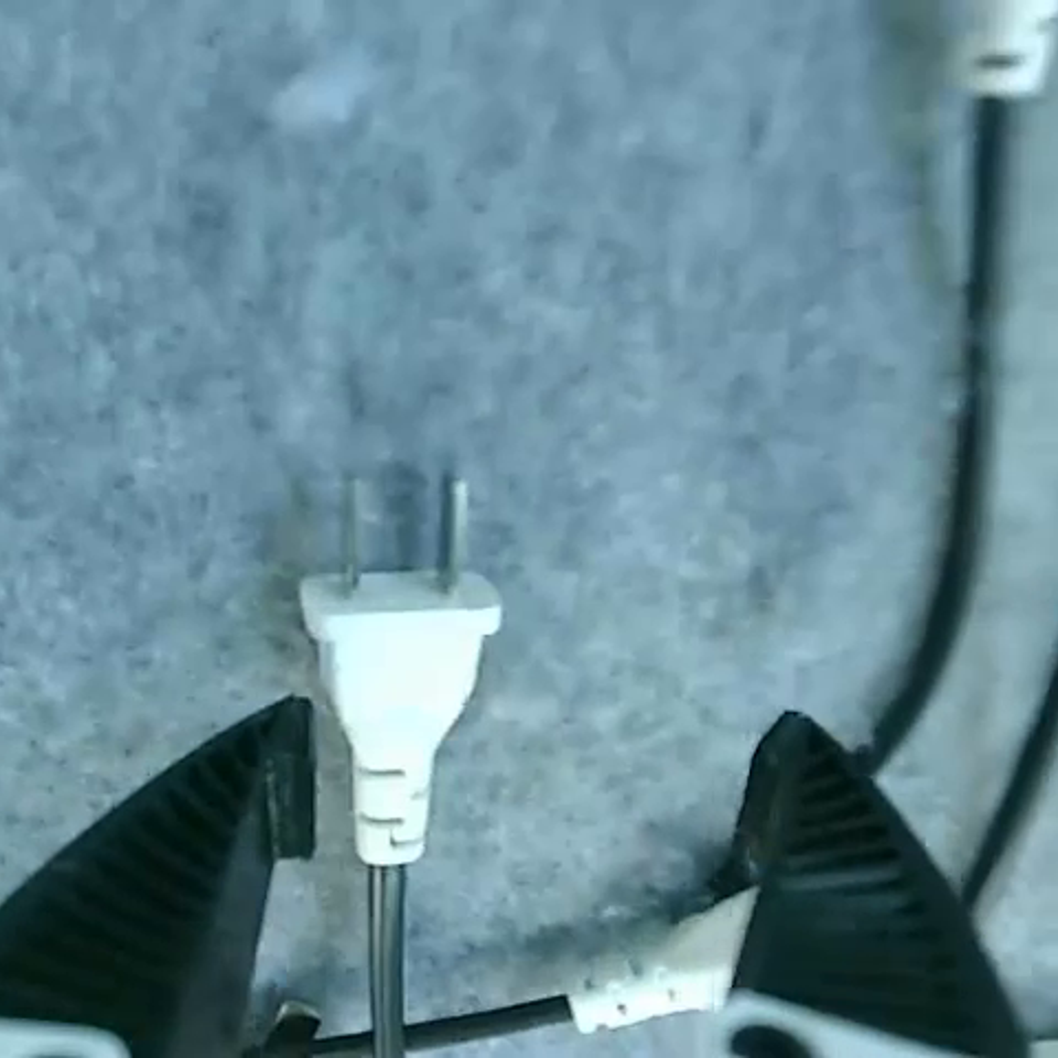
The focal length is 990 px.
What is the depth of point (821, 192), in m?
0.12
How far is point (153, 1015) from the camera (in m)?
0.08
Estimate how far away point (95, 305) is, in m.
0.12
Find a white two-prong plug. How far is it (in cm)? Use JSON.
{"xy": [397, 638], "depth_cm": 11.2}
